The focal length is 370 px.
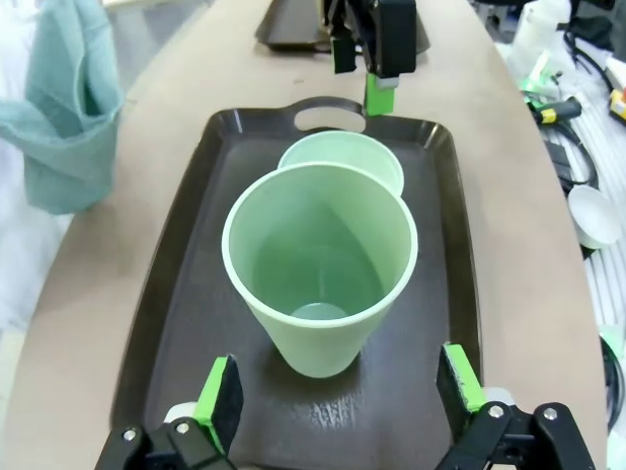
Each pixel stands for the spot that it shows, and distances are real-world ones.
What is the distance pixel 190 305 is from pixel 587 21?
2582mm

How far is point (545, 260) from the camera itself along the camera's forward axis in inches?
13.38

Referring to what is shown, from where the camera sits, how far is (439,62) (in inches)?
21.35

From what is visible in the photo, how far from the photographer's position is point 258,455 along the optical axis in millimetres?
245

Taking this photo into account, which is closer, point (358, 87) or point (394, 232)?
point (394, 232)

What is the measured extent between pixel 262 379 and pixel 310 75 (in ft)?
1.388

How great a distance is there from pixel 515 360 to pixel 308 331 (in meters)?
0.244

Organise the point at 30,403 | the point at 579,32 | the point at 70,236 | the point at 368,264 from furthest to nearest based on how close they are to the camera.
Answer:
the point at 579,32
the point at 70,236
the point at 30,403
the point at 368,264

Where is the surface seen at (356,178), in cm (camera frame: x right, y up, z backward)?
(2.2, 2.8, -18.4)

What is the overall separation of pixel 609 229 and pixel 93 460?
0.752 meters

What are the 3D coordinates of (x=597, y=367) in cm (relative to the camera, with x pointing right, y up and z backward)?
(28.3, -13.0, -27.2)

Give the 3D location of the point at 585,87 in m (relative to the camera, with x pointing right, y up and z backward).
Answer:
(0.788, 0.429, -0.797)

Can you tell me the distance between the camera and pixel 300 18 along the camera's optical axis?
622 mm

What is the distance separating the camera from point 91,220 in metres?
0.371

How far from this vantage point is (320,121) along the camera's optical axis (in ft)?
1.481

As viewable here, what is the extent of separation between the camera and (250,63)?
0.534m

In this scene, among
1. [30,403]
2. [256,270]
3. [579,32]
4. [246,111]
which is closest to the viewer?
[256,270]

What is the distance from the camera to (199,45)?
578mm

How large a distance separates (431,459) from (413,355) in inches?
3.50

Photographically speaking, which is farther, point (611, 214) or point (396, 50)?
point (611, 214)

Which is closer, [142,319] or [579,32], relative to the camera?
[142,319]

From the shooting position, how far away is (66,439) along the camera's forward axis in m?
0.241

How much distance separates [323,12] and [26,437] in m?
0.504
